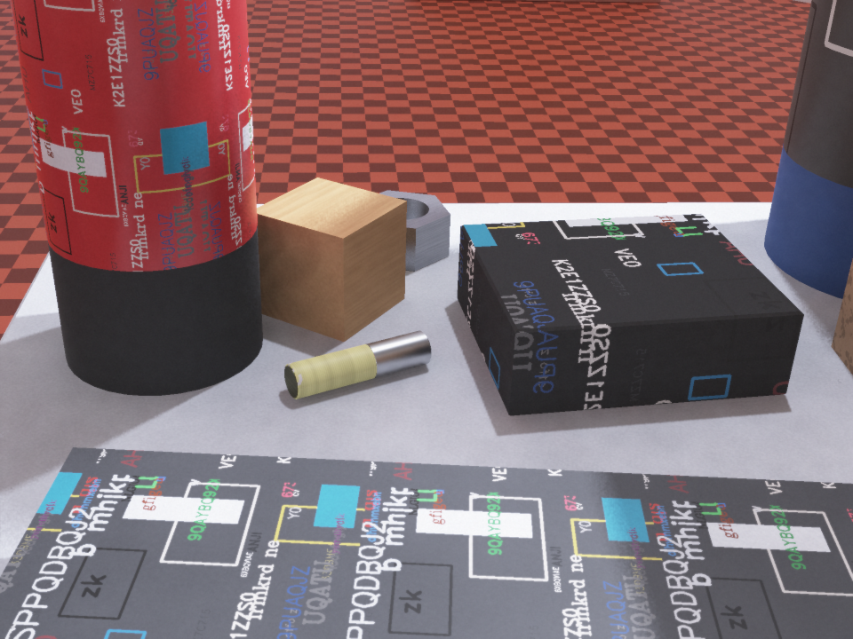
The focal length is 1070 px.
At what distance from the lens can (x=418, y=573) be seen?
8.34 inches

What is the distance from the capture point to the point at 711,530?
0.742 feet

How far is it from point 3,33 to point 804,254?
3043mm

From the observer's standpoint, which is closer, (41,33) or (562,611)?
(562,611)

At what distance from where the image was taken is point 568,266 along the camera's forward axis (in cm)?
32.6

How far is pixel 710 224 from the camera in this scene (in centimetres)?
35.7

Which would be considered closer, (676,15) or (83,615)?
(83,615)

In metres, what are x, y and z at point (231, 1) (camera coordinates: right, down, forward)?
(-0.050, -0.082, 0.274)

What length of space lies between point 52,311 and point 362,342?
0.104 meters

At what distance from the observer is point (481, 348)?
0.333 meters

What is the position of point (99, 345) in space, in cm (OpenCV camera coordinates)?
(-9.3, 0.7, 30.2)

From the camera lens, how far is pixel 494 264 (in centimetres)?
32.5

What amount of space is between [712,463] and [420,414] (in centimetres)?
8.1

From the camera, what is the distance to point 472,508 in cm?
23.0

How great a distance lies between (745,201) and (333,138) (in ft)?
2.842

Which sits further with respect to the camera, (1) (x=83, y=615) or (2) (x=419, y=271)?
(2) (x=419, y=271)

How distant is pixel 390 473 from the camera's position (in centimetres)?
24.0

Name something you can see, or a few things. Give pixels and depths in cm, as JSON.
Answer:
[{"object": "cube", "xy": [331, 256], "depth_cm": 32.6}]
